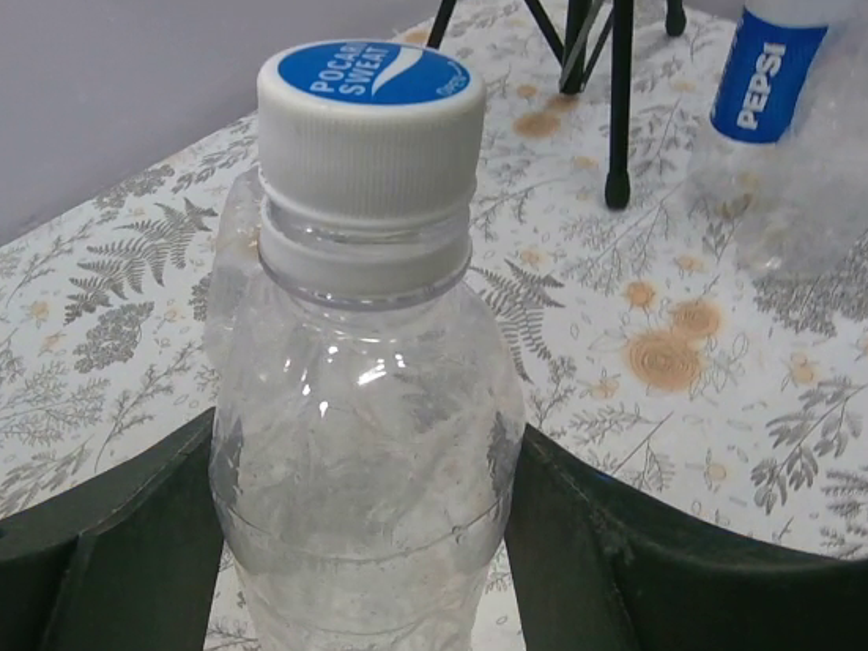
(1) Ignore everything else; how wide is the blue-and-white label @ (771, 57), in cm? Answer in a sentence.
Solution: The real width of the blue-and-white label @ (771, 57) is roughly 4.4 centimetres.
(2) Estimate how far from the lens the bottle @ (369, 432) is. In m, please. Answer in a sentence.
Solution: The range from the camera to the bottle @ (369, 432) is 0.087 metres.
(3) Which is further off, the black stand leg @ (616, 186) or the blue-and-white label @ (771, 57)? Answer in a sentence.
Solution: Between the black stand leg @ (616, 186) and the blue-and-white label @ (771, 57), the greater distance from the camera belongs to the black stand leg.
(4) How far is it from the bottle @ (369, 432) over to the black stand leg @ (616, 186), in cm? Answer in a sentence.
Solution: The black stand leg @ (616, 186) lies at a distance from the bottle @ (369, 432) of about 43.5 centimetres.
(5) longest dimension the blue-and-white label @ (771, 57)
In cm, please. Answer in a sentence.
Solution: At its longest, the blue-and-white label @ (771, 57) measures roughly 7.0 centimetres.
